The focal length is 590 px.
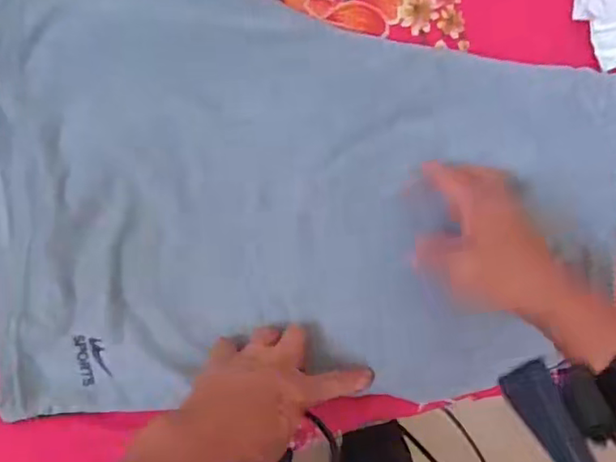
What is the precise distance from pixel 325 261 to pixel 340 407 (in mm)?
124

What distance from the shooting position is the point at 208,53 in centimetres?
44.9

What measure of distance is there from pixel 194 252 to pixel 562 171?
0.990ft

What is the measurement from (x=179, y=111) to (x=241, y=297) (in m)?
0.152

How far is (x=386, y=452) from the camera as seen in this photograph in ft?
1.931

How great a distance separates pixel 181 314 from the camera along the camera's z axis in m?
0.472

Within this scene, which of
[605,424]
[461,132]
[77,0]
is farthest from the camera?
[461,132]

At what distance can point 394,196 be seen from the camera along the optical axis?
0.486m

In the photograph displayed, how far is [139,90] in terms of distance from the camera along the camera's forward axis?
0.447 meters

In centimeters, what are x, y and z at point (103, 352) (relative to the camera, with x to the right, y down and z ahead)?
(-15.7, 9.4, 46.0)

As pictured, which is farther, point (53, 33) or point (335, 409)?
point (335, 409)

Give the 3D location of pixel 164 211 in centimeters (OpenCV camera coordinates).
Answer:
(-11.1, -1.5, 46.6)

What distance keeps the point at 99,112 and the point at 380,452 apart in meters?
0.410

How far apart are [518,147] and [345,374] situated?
0.755 ft

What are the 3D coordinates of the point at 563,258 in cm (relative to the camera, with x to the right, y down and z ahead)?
(21.0, 2.3, 48.0)

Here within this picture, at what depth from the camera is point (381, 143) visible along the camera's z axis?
1.576 feet

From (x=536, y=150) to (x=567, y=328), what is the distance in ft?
0.613

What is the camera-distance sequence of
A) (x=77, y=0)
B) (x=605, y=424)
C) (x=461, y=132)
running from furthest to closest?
(x=461, y=132) → (x=77, y=0) → (x=605, y=424)

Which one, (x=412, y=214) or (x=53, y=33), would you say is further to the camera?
(x=412, y=214)

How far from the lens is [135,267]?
0.466 m

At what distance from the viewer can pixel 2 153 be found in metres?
0.454

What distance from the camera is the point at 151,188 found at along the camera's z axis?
1.521ft

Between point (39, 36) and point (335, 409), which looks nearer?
point (39, 36)
